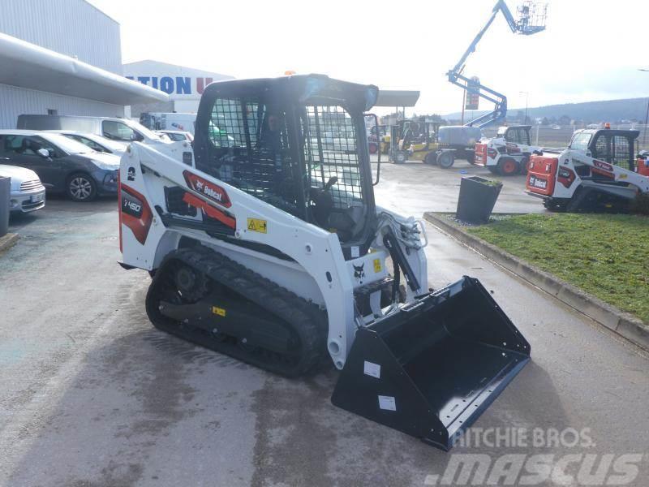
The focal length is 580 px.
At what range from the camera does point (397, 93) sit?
3938cm

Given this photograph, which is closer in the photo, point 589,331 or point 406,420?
point 406,420

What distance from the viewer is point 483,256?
985 centimetres

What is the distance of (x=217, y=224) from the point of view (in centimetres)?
539

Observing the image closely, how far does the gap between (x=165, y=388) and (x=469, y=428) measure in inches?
94.4

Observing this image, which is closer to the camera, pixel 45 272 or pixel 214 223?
pixel 214 223

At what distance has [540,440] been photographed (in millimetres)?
4051

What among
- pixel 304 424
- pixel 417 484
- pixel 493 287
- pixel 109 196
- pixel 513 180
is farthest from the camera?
pixel 513 180

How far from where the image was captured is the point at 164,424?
4125 millimetres

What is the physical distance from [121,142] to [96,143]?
7.86 feet

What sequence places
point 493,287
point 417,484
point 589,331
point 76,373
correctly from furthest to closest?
point 493,287, point 589,331, point 76,373, point 417,484

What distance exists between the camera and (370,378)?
4156mm

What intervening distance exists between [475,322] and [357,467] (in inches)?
88.5

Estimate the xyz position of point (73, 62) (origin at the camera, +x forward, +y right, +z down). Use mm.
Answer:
(20688, -8986, -6460)

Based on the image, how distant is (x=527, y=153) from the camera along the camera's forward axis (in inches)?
1047

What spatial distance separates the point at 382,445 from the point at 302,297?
1.58 m

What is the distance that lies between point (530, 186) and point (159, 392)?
1275 cm

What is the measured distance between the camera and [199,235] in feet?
18.5

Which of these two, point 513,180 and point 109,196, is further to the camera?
point 513,180

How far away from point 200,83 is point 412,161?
22233 mm

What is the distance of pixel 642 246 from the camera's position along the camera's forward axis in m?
9.73

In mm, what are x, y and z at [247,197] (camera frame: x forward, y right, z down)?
(4980, -661, -395)

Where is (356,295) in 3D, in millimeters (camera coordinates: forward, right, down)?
(5016, 278, 447)
